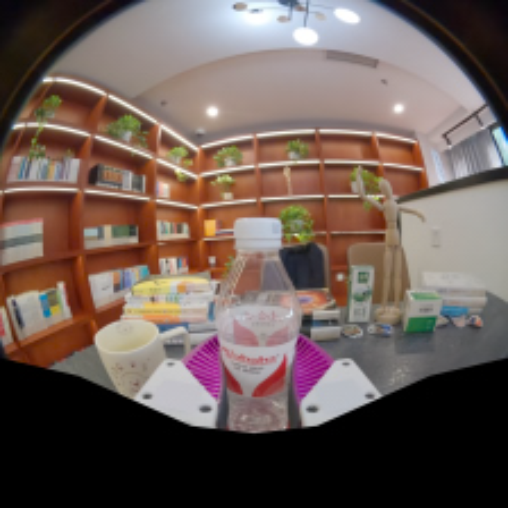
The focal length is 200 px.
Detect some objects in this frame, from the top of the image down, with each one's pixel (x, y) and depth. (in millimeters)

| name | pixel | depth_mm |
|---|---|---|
| green potted plant | [128, 128] | 1122 |
| green potted plant | [295, 148] | 2130 |
| green potted plant | [232, 155] | 2264 |
| green potted plant | [175, 155] | 1986 |
| green potted plant | [180, 175] | 2029 |
| green potted plant | [223, 182] | 2379 |
| green potted plant | [370, 182] | 1951 |
| wooden mannequin figure | [388, 207] | 359 |
| green potted plant | [295, 221] | 2185 |
| chair | [373, 252] | 934 |
| chair | [307, 264] | 1008 |
| green white box | [361, 277] | 392 |
| white mug | [130, 352] | 148 |
| purple basket | [311, 361] | 100 |

